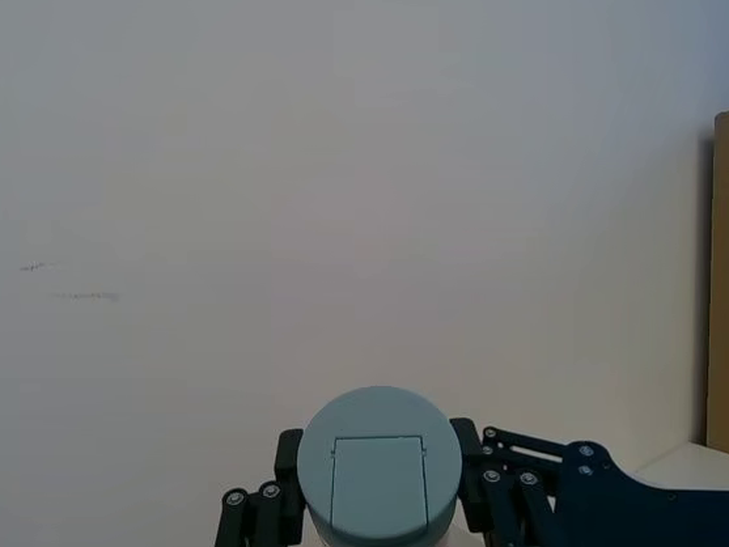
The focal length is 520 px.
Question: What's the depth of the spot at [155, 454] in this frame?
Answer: Around 0.378 metres.

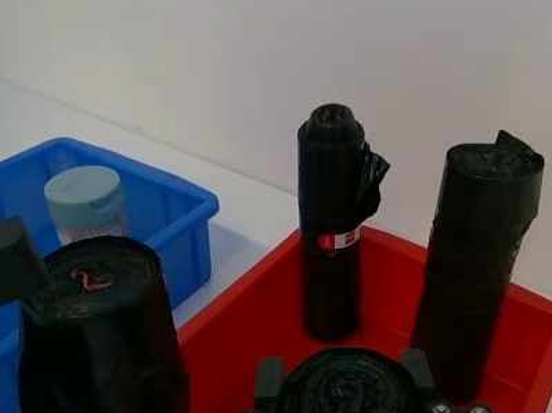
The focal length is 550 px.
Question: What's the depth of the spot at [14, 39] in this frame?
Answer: Around 0.698 metres.

